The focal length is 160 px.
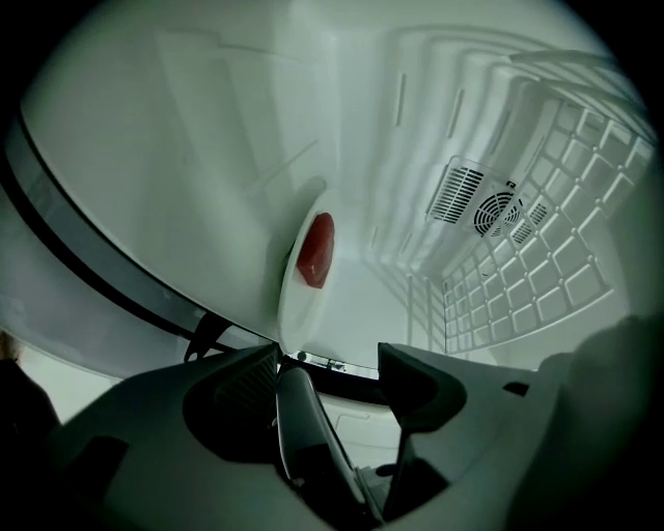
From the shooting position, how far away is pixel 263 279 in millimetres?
117

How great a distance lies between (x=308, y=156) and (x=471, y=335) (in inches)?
12.21

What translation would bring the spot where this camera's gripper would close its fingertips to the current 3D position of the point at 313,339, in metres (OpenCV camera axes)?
(-0.038, 0.073, 0.139)

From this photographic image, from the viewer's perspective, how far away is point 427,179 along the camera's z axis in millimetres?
167

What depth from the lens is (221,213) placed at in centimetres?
6.7

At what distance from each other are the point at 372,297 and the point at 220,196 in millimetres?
277

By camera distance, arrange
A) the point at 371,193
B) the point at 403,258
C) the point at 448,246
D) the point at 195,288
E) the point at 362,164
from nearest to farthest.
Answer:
the point at 195,288 → the point at 362,164 → the point at 371,193 → the point at 448,246 → the point at 403,258

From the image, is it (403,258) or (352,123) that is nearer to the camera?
(352,123)

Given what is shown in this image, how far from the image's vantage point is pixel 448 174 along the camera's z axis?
5.99 inches

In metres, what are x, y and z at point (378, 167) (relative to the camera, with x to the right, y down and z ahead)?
(0.058, -0.122, 0.173)

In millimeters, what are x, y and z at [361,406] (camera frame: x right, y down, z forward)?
(39, 185, 162)

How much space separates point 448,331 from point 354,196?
0.940ft

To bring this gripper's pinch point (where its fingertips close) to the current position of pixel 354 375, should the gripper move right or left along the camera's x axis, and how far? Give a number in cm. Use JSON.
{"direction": "right", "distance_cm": 2.7}

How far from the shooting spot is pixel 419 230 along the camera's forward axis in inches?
9.29

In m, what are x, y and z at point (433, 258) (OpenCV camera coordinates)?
(0.198, -0.012, 0.275)

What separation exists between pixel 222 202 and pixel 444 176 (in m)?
0.230

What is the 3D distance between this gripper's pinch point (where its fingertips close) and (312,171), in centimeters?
15.5

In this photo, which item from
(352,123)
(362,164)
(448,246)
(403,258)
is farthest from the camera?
(403,258)

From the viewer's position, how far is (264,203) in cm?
9.6

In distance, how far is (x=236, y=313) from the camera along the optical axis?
0.094 metres

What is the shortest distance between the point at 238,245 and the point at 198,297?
36 mm

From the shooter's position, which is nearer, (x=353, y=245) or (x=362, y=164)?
(x=362, y=164)

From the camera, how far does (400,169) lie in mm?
167

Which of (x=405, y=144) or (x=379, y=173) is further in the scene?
(x=379, y=173)

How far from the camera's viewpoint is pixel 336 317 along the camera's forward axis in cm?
27.0

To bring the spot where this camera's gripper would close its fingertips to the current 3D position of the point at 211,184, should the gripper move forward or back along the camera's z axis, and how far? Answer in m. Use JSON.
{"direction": "back", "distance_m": 0.054}
